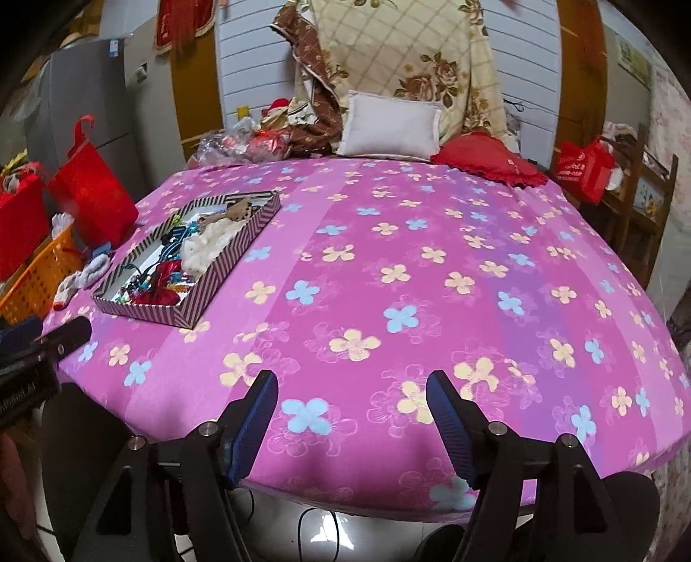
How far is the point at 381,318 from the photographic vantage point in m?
0.27

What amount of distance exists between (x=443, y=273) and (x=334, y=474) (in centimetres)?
26.8

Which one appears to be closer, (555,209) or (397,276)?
(397,276)

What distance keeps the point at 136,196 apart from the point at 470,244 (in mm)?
1712

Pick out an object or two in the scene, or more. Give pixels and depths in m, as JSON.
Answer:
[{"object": "tray", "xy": [189, 302], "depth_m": 0.261}]

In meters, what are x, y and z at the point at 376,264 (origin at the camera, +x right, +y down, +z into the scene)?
(0.038, -0.055, 0.343)

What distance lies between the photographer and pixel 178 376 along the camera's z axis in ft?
0.74

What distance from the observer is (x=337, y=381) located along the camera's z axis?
0.22 metres

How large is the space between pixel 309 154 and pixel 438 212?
2.410 feet

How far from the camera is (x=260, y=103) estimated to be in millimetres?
1024

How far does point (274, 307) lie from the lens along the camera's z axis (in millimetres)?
292

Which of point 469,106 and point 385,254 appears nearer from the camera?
point 385,254

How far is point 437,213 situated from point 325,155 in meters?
0.72

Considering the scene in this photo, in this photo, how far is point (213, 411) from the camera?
20.0 centimetres

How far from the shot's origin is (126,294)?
0.31m

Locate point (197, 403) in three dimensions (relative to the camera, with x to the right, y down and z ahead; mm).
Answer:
(-137, 88, 205)

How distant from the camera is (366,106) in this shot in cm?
92.0

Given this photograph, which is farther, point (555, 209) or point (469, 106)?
point (469, 106)
